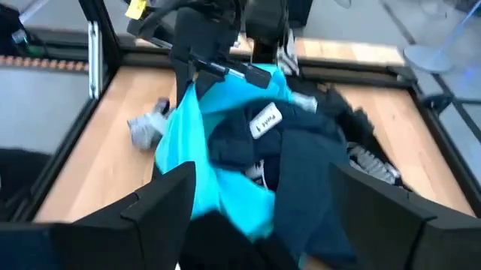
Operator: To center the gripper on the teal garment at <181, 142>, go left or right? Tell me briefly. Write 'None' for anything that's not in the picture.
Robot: That's left.
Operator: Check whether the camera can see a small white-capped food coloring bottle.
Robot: No
